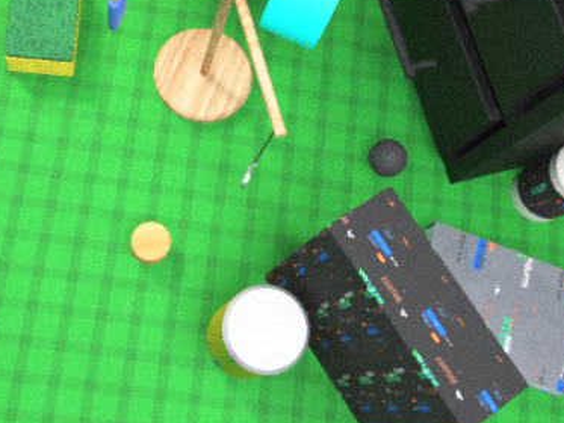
Tell me how far into the scene the sponge at pixel (43, 20) sits, measured from the camera. Use meters. Answer in a sentence.

That's 0.755m.

Camera-to-point at (215, 100) range? Use meters. Tell me briefly.

Around 0.803m.

Depth reading at the box at pixel (396, 325)? Use meters. Tell me briefly.

About 0.562m.

Between the point at (65, 194) and the point at (387, 210), which is at greater depth? Answer in a sentence.

The farther one is the point at (65, 194).

